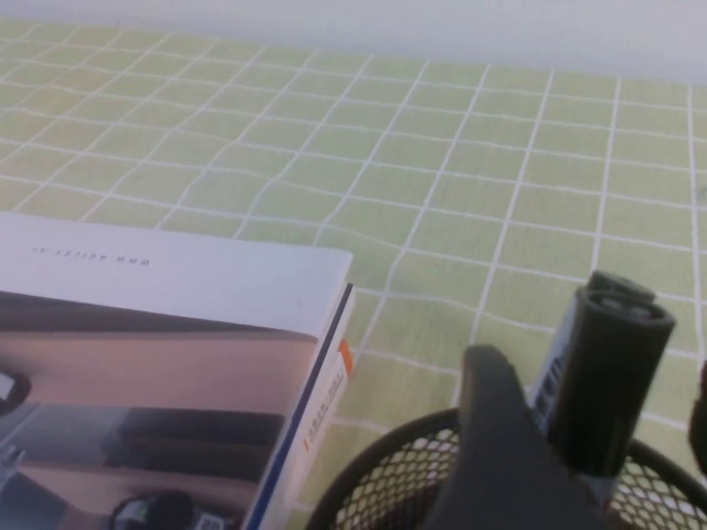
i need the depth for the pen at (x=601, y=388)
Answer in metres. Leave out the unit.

0.122

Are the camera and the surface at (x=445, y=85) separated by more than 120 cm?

no

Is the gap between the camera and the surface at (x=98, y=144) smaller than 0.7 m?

yes

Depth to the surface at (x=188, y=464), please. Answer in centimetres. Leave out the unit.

18.9

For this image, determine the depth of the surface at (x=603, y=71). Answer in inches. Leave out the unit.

21.3

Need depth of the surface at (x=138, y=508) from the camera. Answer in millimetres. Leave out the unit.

179

